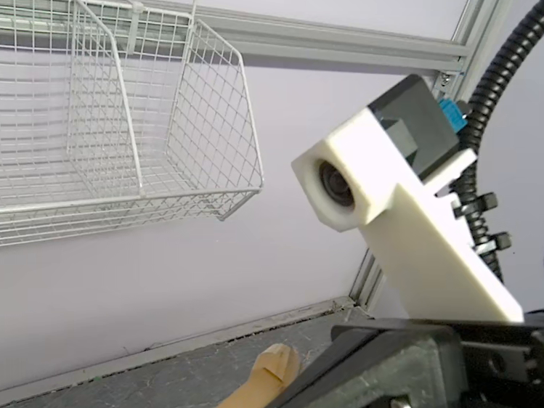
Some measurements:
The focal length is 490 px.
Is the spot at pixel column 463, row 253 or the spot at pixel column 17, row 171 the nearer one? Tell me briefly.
The spot at pixel column 463, row 253, it seems.
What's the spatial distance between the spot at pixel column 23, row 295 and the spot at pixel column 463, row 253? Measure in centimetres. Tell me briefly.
Roughly 48.3 cm in a straight line.
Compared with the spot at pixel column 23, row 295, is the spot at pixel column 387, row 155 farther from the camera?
nope
